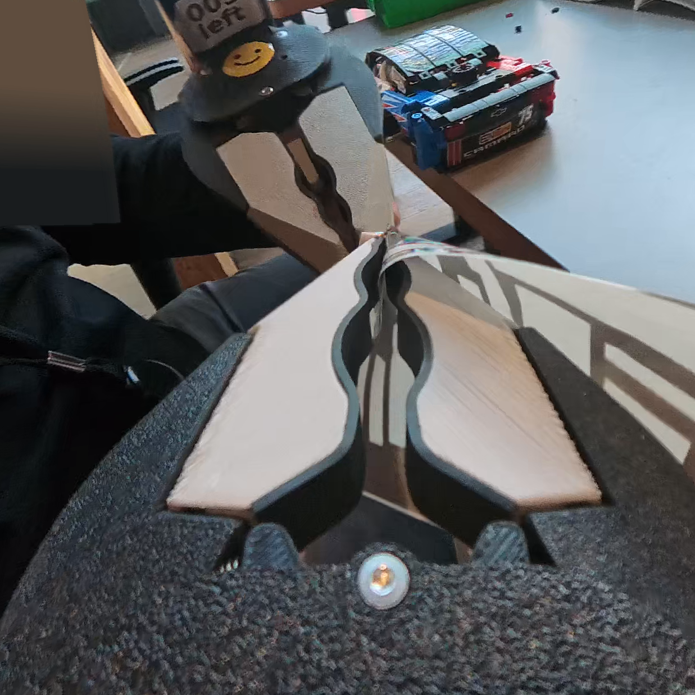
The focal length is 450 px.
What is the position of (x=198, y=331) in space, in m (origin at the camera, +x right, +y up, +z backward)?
(-0.138, 0.021, -0.445)

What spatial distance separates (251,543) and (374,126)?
0.16 metres

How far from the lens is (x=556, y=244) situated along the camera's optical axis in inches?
9.60

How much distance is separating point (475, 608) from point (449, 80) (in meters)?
0.37

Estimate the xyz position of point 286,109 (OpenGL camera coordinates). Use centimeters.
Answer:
(-2.7, 11.0, -19.7)

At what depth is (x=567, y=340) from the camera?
0.09m

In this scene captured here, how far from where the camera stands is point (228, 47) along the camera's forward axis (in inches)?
8.23

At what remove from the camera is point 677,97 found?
31.0 cm

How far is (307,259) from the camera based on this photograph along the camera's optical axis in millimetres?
163

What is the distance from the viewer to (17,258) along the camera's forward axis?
9.83 inches

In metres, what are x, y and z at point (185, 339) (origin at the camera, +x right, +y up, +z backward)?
(-0.113, 0.010, -0.336)

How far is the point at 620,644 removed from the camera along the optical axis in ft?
0.16

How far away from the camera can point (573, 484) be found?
6.7 cm

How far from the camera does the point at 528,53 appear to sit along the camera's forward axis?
464mm
